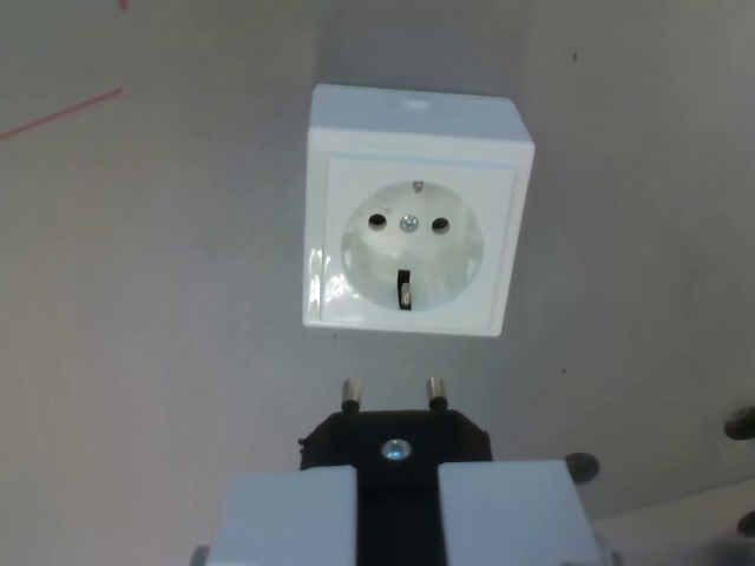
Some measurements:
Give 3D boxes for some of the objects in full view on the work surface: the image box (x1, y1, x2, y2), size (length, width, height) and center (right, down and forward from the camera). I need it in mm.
- white power socket: [303, 85, 534, 336], [60, 58, 53], [9, -24, 218] mm

